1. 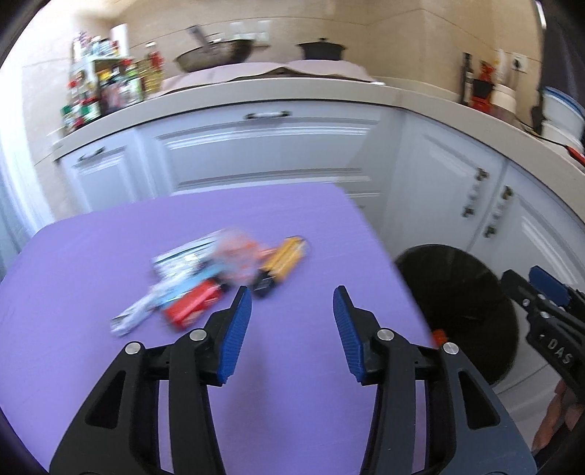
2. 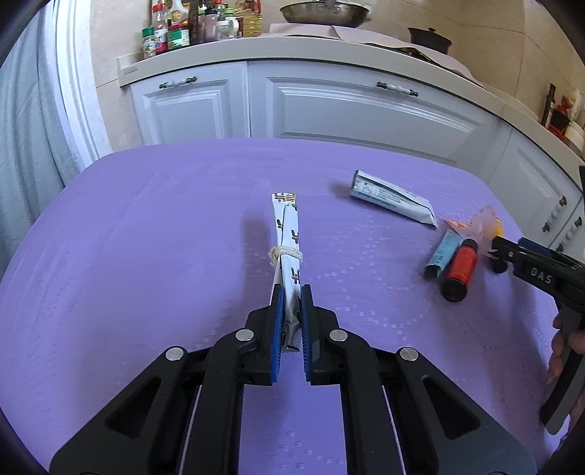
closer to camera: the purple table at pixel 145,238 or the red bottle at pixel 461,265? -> red bottle
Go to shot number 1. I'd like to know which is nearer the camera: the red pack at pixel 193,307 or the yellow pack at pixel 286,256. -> red pack
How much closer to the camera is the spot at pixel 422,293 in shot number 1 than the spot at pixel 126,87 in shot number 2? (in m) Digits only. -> 0.071
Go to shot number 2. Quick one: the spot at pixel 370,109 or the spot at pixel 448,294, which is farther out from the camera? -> spot at pixel 370,109
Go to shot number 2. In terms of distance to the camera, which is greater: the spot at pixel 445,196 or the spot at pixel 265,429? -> spot at pixel 445,196
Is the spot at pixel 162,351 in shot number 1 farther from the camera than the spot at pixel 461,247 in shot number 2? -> No.
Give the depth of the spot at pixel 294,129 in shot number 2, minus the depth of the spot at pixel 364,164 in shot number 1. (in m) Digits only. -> -0.092
